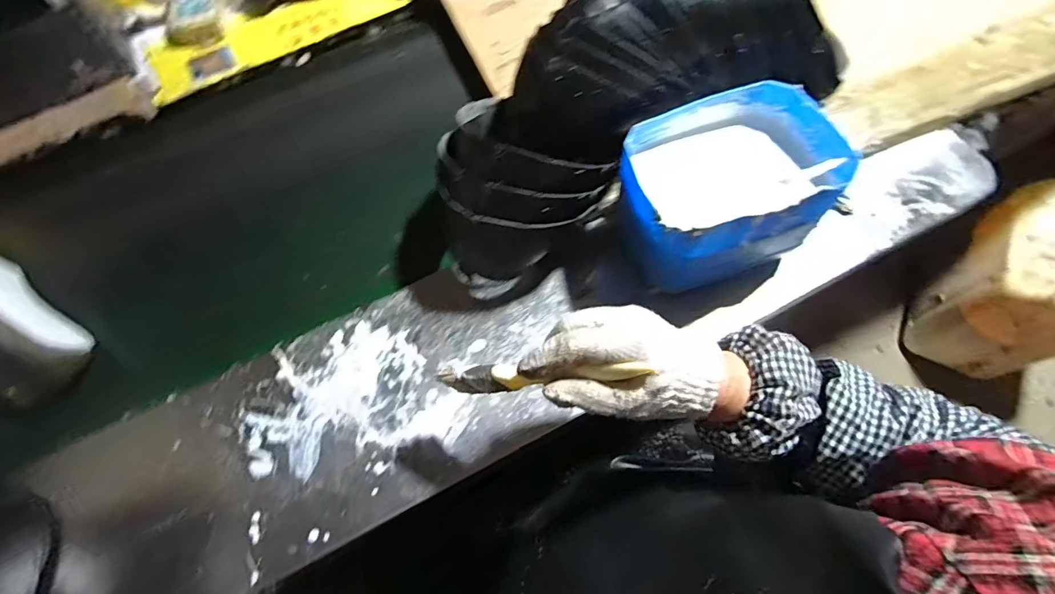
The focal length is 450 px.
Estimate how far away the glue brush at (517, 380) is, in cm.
33.2
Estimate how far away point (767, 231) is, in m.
0.410
